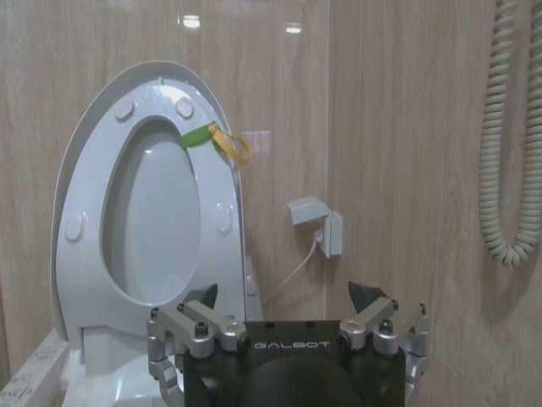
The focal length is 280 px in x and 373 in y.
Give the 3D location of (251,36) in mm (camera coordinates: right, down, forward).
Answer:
(-71, -412, 883)

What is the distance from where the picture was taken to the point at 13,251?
2.778ft

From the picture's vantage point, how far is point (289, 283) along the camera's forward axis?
953 millimetres

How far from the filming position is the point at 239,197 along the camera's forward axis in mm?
576

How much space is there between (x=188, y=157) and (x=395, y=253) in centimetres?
46.2

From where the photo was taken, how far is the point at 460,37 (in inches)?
14.32

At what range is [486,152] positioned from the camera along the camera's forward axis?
0.27 m

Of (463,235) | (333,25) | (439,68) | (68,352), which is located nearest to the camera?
(463,235)

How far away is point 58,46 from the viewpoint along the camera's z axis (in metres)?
0.83

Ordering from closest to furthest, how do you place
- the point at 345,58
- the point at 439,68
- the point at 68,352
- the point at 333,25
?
the point at 439,68, the point at 68,352, the point at 345,58, the point at 333,25

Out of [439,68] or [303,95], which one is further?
[303,95]

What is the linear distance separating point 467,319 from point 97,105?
0.76 metres

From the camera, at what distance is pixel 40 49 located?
825 millimetres

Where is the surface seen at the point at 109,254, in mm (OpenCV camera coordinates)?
(-357, 81, 590)

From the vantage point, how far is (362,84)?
0.67 meters

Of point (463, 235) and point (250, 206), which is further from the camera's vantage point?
point (250, 206)

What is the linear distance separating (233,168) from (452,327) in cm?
44.1

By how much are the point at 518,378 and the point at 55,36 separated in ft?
3.93

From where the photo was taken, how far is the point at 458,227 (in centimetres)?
36.9

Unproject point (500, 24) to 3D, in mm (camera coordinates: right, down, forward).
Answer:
(214, -127, 254)

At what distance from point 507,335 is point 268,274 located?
707 mm

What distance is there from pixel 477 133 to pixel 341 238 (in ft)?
1.60

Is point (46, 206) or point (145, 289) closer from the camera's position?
point (145, 289)
